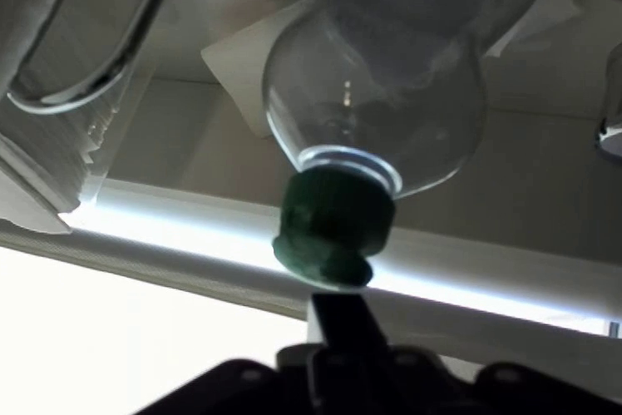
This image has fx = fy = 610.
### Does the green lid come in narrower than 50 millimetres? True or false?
True

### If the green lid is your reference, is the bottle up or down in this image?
Up

